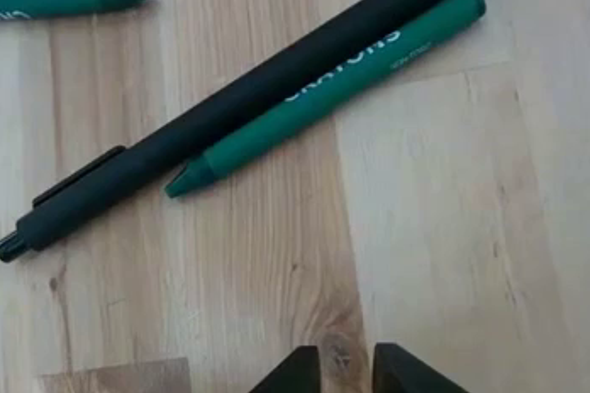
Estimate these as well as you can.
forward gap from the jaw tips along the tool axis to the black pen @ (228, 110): 45 mm
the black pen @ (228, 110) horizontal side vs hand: left
